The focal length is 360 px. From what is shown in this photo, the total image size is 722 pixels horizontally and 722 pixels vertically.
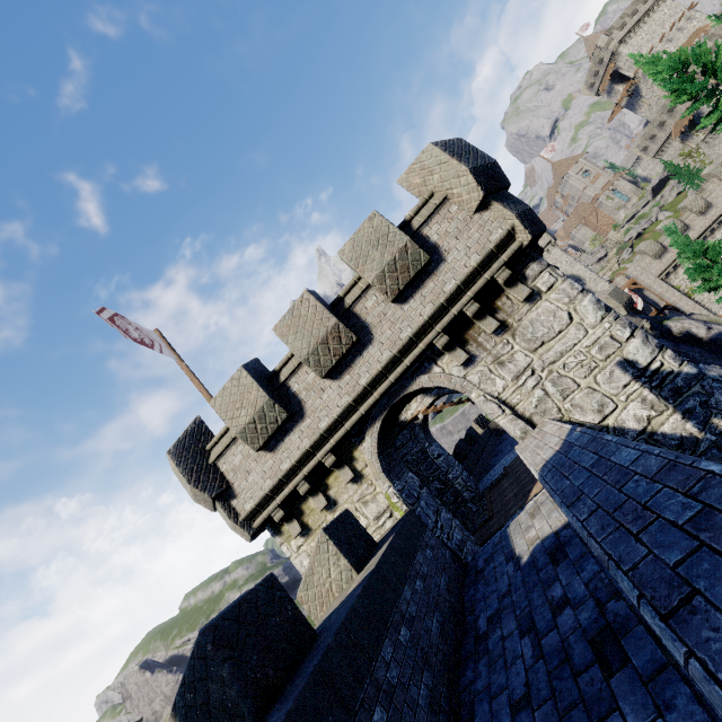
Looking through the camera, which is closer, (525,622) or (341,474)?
(525,622)

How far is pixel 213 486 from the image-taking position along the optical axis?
9.42 m

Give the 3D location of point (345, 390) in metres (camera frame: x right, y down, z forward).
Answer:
(-0.37, 0.73, 8.87)

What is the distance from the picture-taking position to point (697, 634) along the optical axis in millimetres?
1528

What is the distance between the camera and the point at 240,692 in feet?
11.2

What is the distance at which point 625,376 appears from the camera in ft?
24.7

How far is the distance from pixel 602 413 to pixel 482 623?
483 centimetres

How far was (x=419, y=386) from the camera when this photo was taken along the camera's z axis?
28.7 ft

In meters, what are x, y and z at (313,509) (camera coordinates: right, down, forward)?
(-1.24, 3.83, 9.31)

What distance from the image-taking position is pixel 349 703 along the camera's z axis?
11.1 feet

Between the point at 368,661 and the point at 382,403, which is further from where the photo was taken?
the point at 382,403

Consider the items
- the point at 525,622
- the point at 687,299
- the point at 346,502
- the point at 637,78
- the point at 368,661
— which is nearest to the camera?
the point at 368,661

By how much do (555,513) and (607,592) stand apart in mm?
2695

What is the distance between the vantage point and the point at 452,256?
841 cm

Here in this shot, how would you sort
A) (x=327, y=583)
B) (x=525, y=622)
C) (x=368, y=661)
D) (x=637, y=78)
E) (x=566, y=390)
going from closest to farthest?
(x=368, y=661) → (x=525, y=622) → (x=327, y=583) → (x=566, y=390) → (x=637, y=78)

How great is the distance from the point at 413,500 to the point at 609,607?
5447 millimetres

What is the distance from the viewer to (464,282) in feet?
27.1

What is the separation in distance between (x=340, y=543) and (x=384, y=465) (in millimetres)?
2839

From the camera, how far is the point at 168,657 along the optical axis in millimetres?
74250

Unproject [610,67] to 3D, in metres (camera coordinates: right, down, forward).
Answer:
(43.15, -50.75, 62.34)

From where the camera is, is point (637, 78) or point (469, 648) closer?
point (469, 648)

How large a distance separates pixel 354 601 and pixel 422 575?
223 centimetres

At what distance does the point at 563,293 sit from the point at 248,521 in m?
9.44
